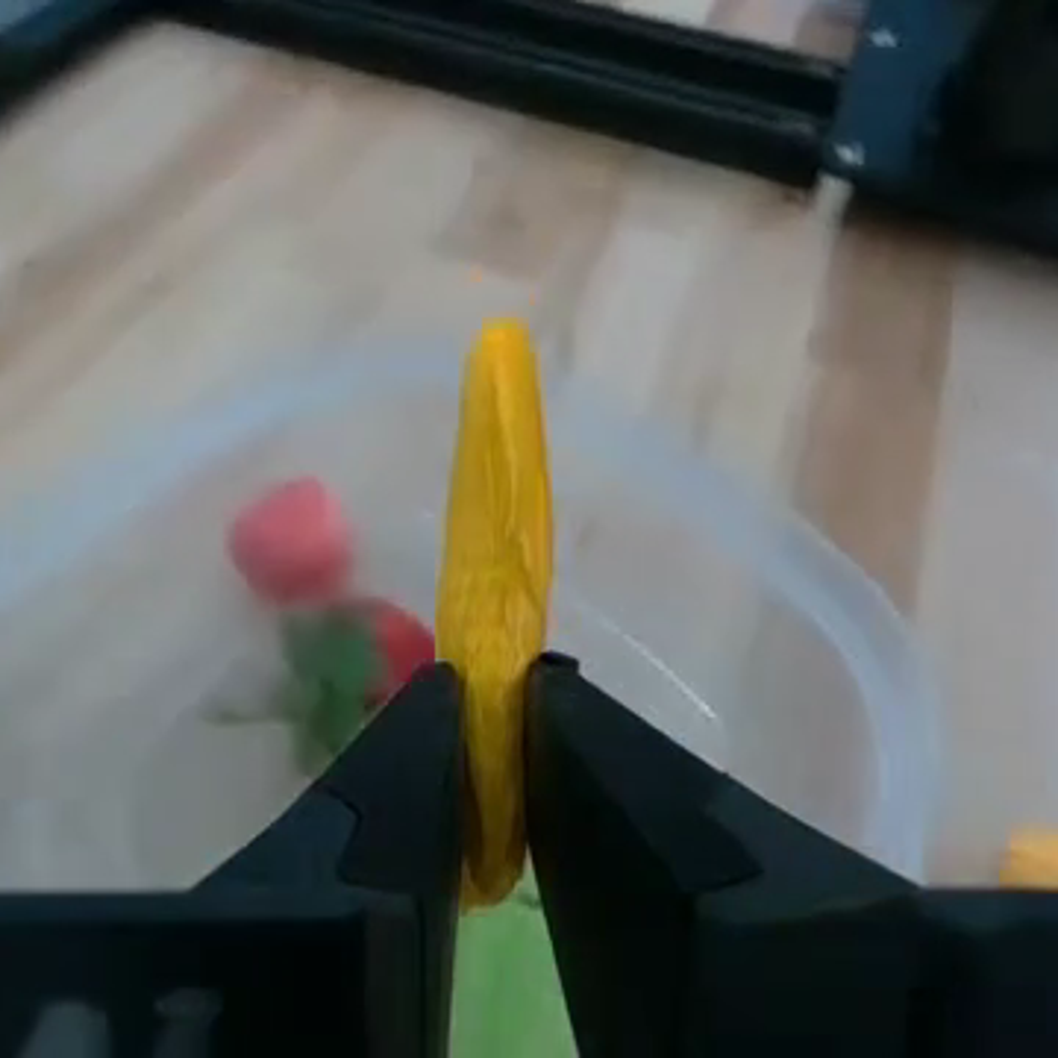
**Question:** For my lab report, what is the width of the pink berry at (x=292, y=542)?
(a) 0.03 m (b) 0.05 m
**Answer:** (a) 0.03 m

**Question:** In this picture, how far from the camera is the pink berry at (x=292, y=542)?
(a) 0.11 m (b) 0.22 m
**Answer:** (b) 0.22 m

